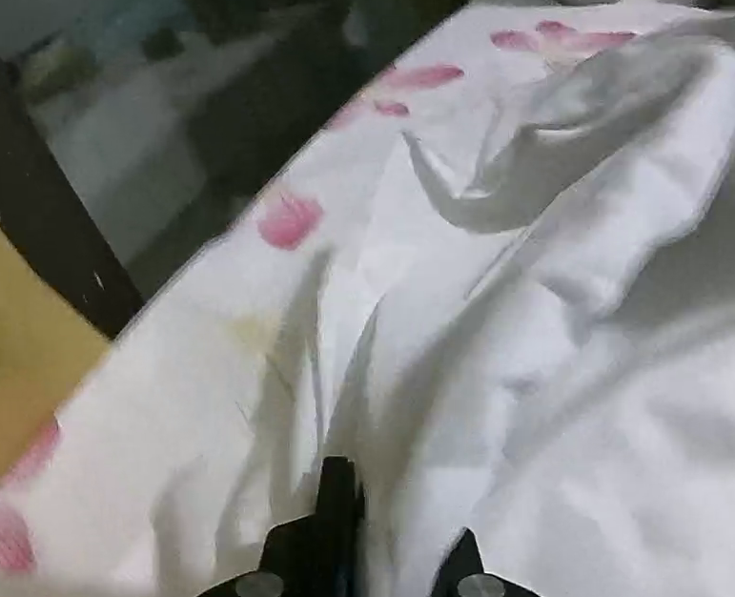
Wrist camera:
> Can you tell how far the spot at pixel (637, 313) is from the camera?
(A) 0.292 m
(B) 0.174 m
B
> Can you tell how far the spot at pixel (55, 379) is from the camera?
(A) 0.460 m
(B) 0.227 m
B
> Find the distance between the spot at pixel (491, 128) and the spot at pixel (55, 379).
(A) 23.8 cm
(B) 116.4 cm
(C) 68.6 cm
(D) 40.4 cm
A
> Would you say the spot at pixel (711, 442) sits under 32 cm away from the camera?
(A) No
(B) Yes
B
